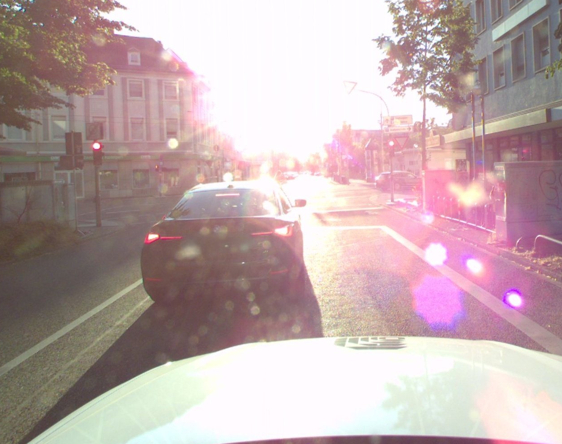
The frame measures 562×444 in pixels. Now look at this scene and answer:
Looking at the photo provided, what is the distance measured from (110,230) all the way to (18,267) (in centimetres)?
583

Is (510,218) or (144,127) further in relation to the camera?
(144,127)

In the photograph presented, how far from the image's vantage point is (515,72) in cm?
1631

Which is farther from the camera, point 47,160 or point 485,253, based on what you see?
point 47,160

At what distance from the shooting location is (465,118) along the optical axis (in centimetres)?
2201

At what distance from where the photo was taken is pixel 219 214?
498 centimetres

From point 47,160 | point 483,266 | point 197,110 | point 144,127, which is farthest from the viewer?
point 197,110

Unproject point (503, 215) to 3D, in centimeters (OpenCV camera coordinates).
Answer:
(453, -10, 822)

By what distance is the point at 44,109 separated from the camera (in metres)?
13.7

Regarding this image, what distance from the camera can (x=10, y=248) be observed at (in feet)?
34.7

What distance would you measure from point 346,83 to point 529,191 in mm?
14231

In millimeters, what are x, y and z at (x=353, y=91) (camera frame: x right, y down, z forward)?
(3677, -6379, 20741)

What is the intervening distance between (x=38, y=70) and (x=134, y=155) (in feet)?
104

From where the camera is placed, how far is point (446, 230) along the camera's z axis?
35.0 ft

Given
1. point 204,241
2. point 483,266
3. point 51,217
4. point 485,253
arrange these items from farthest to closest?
point 51,217 > point 485,253 > point 483,266 > point 204,241

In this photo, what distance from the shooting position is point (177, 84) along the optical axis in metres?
42.3

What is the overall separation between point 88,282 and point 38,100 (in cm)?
753

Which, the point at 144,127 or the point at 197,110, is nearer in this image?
the point at 144,127

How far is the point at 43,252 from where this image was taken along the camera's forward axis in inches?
446

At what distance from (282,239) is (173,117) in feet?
131

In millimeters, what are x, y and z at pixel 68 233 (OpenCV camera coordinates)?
(-5293, 206, 12666)

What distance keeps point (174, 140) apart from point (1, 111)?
102 feet

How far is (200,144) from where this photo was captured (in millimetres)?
46461
